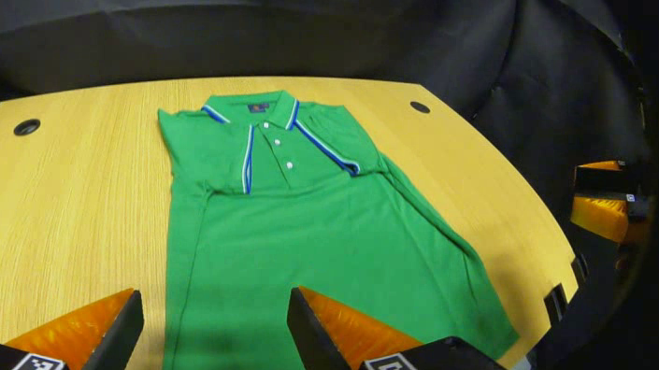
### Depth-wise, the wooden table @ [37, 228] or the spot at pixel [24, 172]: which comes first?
The wooden table @ [37, 228]

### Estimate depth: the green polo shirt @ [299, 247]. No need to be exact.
0.30m

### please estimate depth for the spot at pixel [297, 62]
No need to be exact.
0.63m

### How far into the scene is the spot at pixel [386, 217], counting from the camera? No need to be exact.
0.37m

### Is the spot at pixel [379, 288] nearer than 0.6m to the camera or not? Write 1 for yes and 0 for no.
1

